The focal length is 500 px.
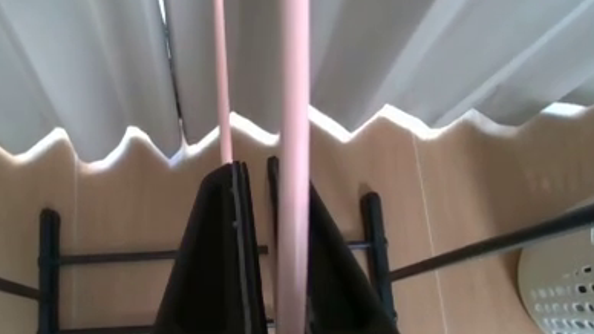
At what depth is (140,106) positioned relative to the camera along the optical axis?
989 millimetres

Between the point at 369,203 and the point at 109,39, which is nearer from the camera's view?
the point at 109,39

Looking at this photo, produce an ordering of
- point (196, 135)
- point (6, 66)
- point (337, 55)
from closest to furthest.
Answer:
1. point (6, 66)
2. point (337, 55)
3. point (196, 135)

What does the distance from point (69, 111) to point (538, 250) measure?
1019 millimetres

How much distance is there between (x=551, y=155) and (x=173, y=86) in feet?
3.162

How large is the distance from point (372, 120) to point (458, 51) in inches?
12.54

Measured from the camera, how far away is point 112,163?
115.5cm

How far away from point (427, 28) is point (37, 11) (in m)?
0.620

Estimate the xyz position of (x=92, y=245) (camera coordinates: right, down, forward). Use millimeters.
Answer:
(-469, 180, 1080)

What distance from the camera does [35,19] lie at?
68.5cm

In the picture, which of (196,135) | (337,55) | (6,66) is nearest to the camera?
(6,66)

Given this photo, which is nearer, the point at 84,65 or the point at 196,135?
the point at 84,65

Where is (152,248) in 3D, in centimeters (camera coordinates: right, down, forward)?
(-33.2, 18.7, 110.0)

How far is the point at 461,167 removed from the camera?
1296mm

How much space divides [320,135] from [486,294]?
527 mm

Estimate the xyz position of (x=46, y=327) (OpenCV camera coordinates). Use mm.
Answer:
(-536, 343, 978)

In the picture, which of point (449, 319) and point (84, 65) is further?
point (449, 319)

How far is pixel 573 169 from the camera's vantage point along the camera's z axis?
1344mm

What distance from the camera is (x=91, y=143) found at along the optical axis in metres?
1.065

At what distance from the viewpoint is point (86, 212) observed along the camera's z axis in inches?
43.40

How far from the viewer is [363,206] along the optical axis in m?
1.204

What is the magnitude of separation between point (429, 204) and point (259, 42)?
600 millimetres

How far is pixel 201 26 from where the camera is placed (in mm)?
782
